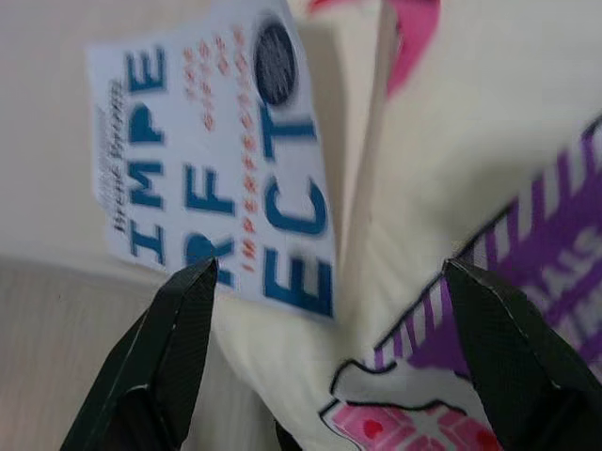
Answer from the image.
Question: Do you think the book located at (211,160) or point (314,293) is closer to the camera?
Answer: point (314,293)

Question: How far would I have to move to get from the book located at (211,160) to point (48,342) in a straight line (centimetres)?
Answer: 88.2 centimeters

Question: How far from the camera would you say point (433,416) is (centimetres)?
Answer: 14.4 centimeters

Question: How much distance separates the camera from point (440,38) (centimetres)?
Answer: 16.7 centimeters

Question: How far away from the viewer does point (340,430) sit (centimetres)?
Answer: 16.8 centimeters

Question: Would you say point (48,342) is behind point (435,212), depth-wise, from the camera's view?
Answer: yes

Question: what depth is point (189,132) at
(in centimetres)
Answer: 20.5 centimeters

